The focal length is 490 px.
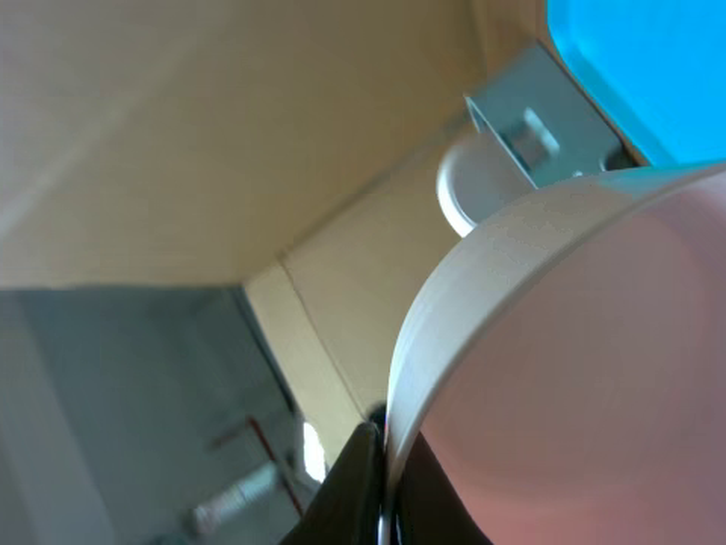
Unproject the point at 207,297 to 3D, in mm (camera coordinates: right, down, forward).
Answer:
(-736, 119, 2375)

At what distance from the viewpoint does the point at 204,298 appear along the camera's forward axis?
7.807ft

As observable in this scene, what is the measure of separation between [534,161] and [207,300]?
203.9 centimetres

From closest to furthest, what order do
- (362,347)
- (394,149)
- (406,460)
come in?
(406,460), (394,149), (362,347)

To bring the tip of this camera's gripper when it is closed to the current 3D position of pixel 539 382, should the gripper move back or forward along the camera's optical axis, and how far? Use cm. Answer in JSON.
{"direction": "forward", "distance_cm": 3.7}

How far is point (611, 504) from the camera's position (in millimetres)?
135

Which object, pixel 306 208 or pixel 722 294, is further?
pixel 306 208

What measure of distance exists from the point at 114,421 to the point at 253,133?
65.86 inches

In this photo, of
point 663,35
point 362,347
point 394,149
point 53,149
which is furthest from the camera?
point 362,347

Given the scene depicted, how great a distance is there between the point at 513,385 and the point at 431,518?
7.8cm

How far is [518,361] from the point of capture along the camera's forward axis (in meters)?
0.130

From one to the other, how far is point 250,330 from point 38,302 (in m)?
0.849

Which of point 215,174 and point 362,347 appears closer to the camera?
point 215,174

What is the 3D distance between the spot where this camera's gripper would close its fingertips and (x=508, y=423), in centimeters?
5.4

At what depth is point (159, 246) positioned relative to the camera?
0.686 meters

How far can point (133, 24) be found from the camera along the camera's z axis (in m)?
0.426

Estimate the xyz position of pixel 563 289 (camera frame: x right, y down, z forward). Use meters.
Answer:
(0.052, 0.005, 0.125)

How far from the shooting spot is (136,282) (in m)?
0.721

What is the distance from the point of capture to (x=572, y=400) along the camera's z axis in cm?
13.4

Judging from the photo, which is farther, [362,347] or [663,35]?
[362,347]

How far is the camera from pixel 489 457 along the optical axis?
0.442 ft

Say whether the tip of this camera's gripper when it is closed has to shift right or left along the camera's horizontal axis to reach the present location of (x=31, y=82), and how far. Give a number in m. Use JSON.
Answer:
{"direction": "left", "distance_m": 0.282}

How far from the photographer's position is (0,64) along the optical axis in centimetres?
39.6

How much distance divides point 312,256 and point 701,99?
67.5 cm

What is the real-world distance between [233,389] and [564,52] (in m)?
2.161

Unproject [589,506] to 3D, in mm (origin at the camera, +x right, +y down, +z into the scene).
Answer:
(64, 66, 135)

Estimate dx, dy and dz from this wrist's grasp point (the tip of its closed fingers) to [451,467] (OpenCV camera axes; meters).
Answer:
(0.020, 0.018, 0.037)
